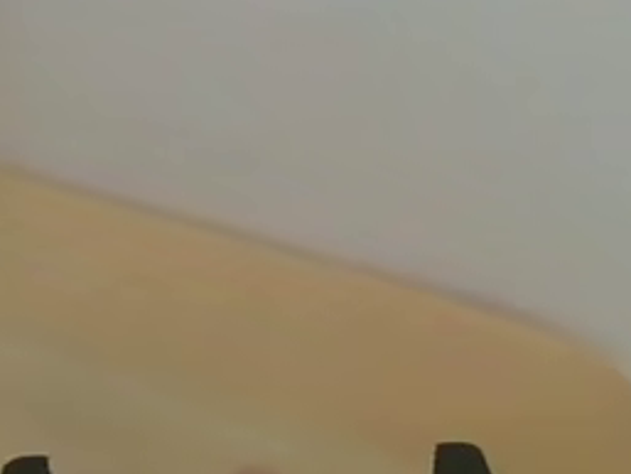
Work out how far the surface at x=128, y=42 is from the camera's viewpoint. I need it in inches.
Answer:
12.2 in
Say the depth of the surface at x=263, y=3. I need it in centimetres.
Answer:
29.1 cm
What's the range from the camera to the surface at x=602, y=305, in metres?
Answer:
0.332 m
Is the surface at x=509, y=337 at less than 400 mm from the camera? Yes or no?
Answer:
yes
